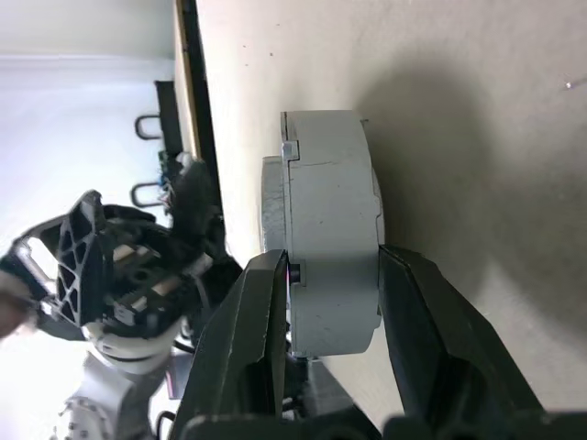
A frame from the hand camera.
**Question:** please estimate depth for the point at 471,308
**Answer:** 6.8 cm

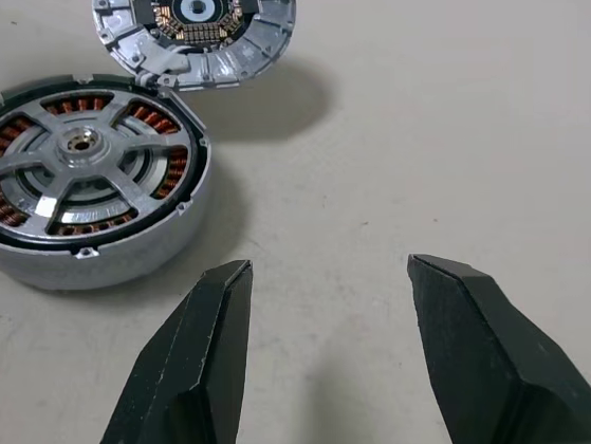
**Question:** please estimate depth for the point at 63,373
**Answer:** 12.9 cm

